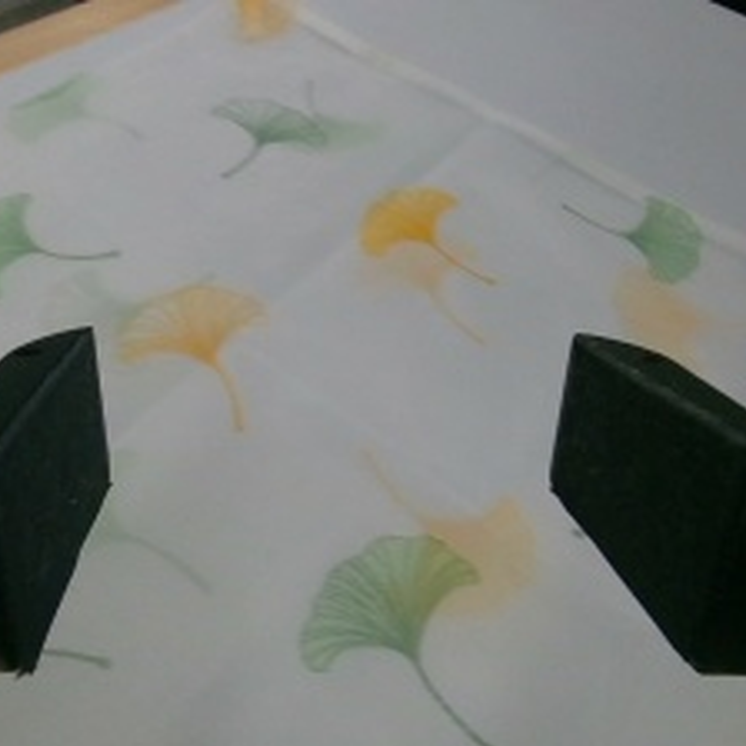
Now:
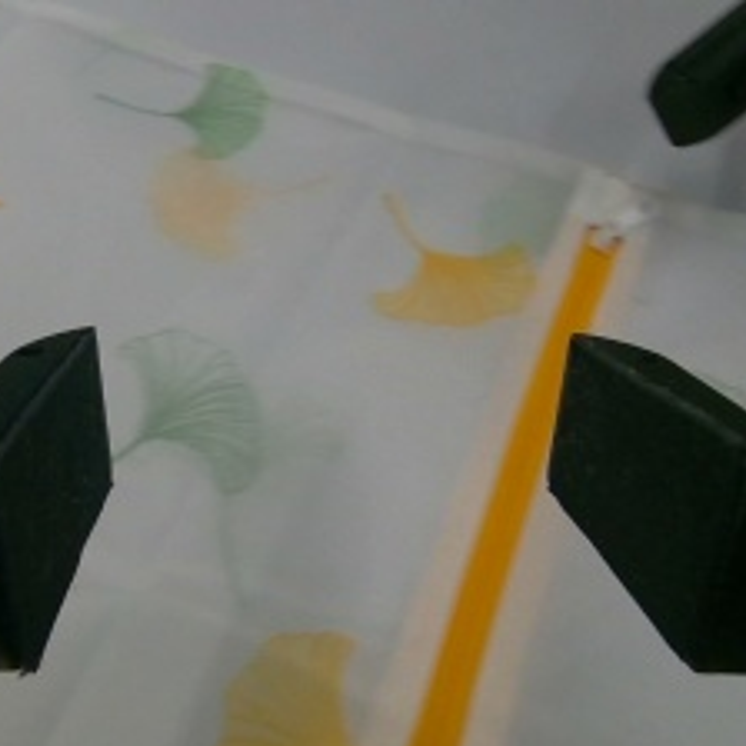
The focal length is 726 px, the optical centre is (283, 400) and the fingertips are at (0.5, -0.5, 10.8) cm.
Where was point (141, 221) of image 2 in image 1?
[615, 323]
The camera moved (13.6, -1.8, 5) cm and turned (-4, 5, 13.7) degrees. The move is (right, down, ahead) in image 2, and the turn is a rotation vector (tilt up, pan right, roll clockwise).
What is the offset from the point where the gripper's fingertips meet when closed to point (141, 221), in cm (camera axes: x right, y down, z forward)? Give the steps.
Same point in image 1: (615, 323)
Lens distortion: small
Without the rotation = (615, 323) rotated by (4, -5, -13.7) degrees = (513, 207)
Shift in x = 513 − 141 = 372 px
Pixels from centre = 513 − 283 = 230 px
Depth = (focal length × move right − pixels from centre × move ahead) ÷ shift = (726 × 13.6 − 230 × 5) ÷ 372 = (9873.6 − 1150) ÷ 372 = 8723.6 ÷ 372 = 23.5 cm
Right of the camera = (x − centre x) × depth ÷ focal length = (141 − 283) × 23.5 ÷ 726 = -4.6 cm
Down from the camera = (y − centre y) × depth ÷ focal length = (221 − 400) × 23.5 ÷ 726 = -5.8 cm
From the fingertips = (right, down, depth) − fingertips = (-4.6, -5.8, 23.5) − (0.5, -0.5, 10.8) = (-5.1, -5.3, 12.7) cm
Would closing now pinch that exact spot? no
